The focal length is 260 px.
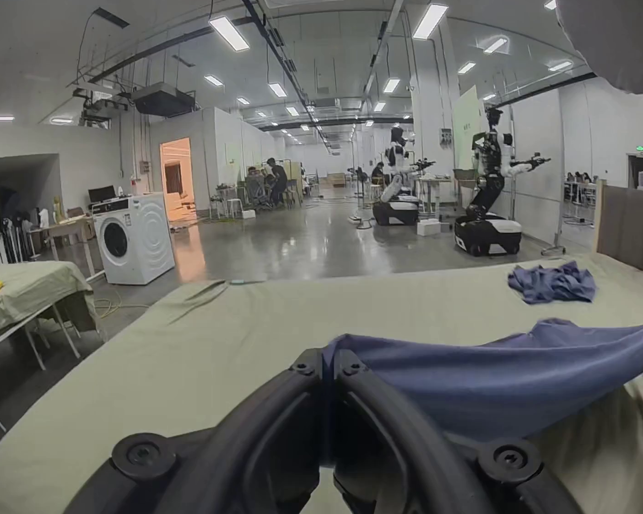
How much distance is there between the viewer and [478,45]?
4.98m

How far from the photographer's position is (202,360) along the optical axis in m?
0.51

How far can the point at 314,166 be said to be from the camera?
24.756ft

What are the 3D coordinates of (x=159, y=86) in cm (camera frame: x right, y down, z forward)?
(-390.2, -396.0, 446.8)

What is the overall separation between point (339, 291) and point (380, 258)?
1920 millimetres

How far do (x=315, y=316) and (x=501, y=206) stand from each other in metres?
3.81

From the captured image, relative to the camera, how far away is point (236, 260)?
2916 millimetres

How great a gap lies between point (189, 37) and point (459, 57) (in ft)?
23.89

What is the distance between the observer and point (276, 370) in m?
0.48

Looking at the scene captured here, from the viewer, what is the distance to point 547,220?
2227 mm

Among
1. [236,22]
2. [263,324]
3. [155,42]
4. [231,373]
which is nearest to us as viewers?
[231,373]

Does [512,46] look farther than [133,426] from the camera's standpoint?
Yes

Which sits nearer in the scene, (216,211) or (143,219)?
(143,219)

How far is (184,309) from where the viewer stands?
742 millimetres

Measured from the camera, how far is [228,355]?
0.53m

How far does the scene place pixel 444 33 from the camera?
4348mm

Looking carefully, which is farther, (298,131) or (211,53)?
(298,131)

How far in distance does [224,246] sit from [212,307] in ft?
10.07

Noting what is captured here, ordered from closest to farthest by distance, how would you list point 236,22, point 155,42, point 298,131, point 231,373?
point 231,373, point 236,22, point 155,42, point 298,131

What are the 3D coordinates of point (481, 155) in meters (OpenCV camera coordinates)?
(1.706, -1.067, 2.288)

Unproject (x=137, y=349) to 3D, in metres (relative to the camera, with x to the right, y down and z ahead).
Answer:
(-0.469, 0.242, 0.532)

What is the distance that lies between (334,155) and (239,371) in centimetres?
779.1

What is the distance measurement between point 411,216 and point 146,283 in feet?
12.01
